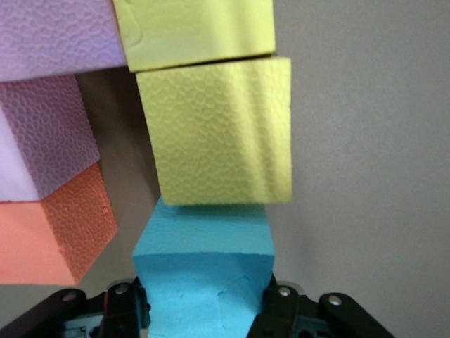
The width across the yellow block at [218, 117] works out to 5.8 cm.
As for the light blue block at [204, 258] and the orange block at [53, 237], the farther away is the orange block.
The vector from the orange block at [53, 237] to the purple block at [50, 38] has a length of 10.5 cm.
